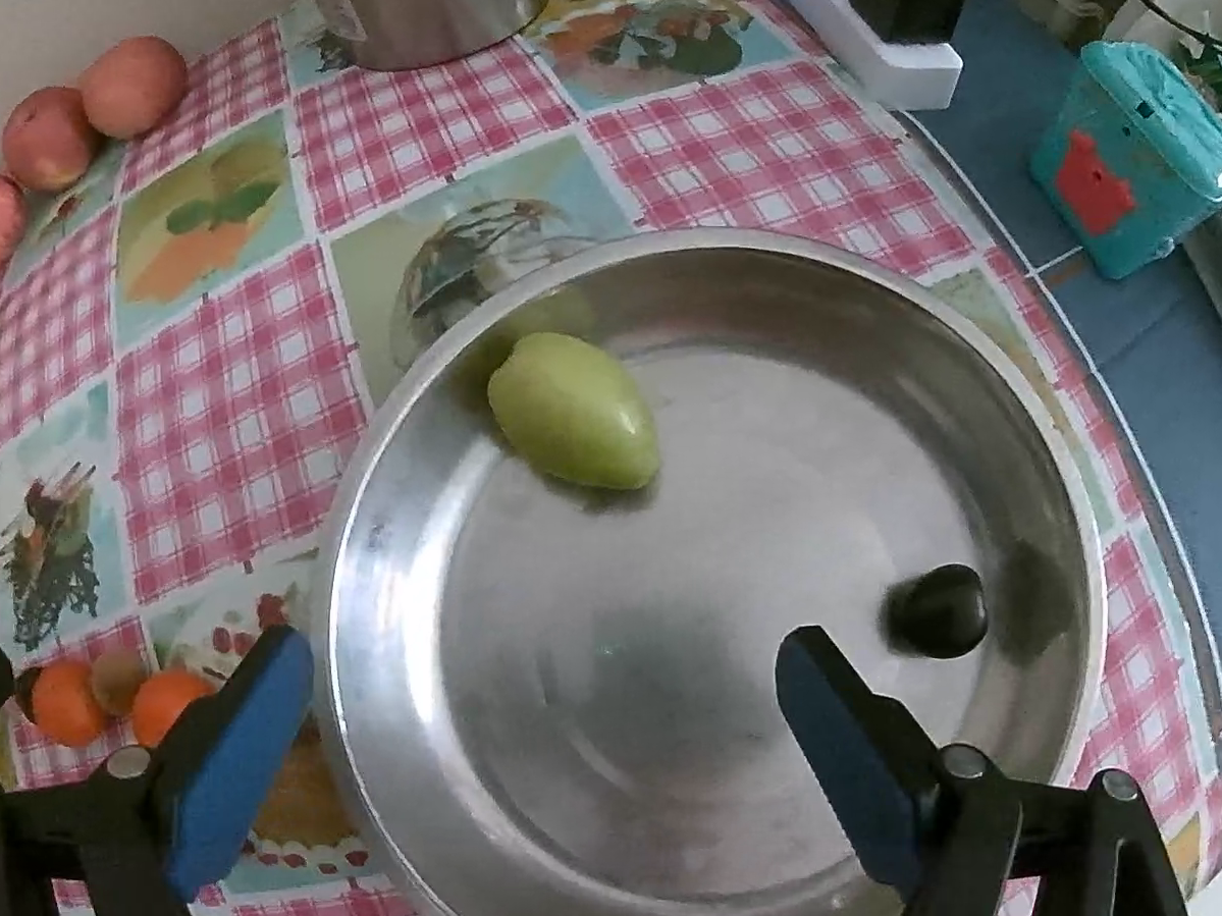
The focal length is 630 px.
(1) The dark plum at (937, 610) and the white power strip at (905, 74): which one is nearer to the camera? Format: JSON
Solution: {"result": "dark plum"}
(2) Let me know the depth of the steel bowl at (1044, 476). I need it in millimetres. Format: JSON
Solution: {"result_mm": 140}
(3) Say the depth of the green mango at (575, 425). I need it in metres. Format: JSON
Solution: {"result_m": 0.166}
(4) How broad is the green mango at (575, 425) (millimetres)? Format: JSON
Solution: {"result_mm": 53}
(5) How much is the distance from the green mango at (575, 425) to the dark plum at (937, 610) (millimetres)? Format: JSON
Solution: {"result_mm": 115}
